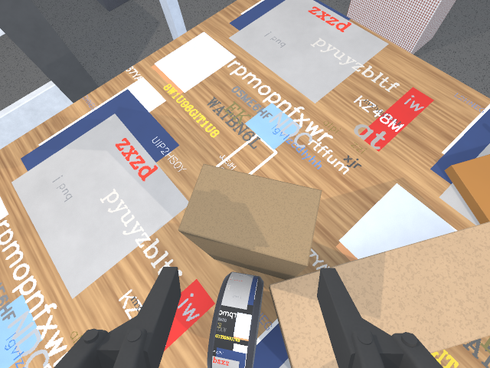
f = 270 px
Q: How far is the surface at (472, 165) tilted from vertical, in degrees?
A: 90
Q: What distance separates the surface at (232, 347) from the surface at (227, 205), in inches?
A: 4
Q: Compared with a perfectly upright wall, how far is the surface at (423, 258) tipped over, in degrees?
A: 90
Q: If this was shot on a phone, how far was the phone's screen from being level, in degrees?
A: 24
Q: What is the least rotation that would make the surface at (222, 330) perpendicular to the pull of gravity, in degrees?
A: 4
